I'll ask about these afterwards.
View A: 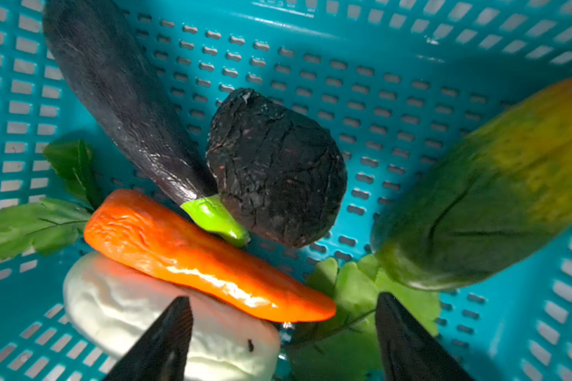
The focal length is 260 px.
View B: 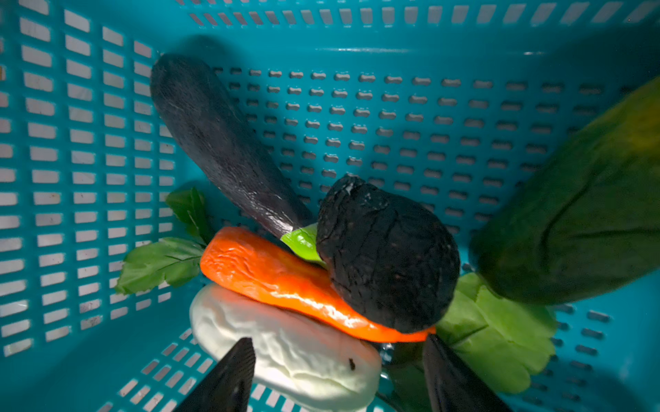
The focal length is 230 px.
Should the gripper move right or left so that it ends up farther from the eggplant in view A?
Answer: right
